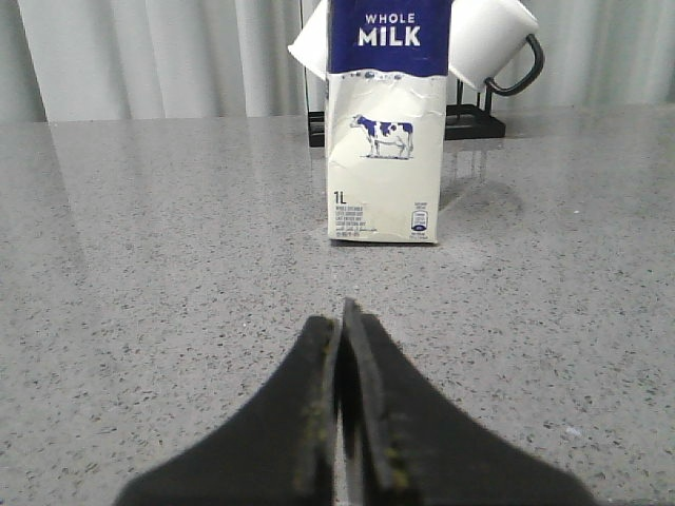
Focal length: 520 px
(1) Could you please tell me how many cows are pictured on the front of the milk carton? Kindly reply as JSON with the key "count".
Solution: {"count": 1}
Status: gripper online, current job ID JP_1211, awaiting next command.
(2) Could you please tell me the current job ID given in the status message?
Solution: The current job ID is JP_1211.
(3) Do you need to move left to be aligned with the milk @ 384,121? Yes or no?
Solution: no
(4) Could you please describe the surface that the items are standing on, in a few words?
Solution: A speckled grey countertop
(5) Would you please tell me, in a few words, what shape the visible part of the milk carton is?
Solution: A tall rectangular box
